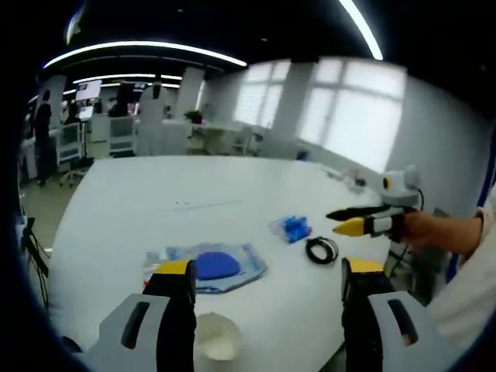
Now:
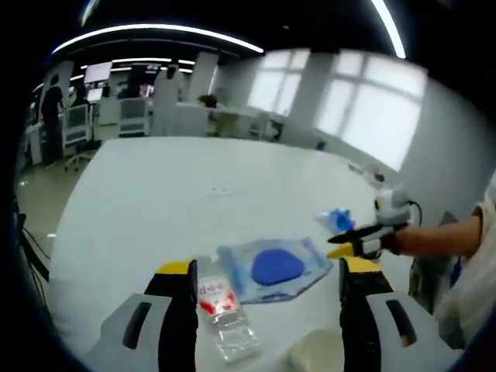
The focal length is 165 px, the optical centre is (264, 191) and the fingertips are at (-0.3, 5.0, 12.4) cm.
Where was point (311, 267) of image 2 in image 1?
[246, 268]
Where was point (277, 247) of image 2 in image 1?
[218, 250]
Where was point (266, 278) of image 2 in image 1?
[202, 274]
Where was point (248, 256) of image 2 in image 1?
[190, 256]
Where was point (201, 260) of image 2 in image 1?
[152, 255]
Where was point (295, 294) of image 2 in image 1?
[225, 290]
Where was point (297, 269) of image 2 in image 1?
[233, 269]
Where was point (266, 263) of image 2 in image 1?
[206, 263]
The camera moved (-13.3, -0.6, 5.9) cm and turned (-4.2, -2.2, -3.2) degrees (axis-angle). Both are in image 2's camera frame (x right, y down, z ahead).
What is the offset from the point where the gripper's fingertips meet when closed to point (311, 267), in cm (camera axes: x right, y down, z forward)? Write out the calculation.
Same point in image 1: (246, 268)
Lens distortion: too large to triangulate
Estimated depth: about 31.0 cm
Right of the camera: about 9.7 cm
Down from the camera: about 16.0 cm
From the fingertips = (right, down, depth) - fingertips = (9.7, 16.0, 31.0) - (-0.3, 5.0, 12.4) = (10.0, 11.0, 18.6) cm
Would the fingertips close on that exact spot? no
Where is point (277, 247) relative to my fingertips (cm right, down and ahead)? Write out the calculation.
Same point in image 1: (218, 250)
Lens distortion: too large to triangulate
Estimated depth: about 33.1 cm
Right of the camera: about 2.7 cm
Down from the camera: about 11.8 cm
From the fingertips = (right, down, depth) - fingertips = (2.7, 11.8, 33.1) - (-0.3, 5.0, 12.4) = (3.0, 6.8, 20.7) cm
Would the fingertips close on that exact spot? no
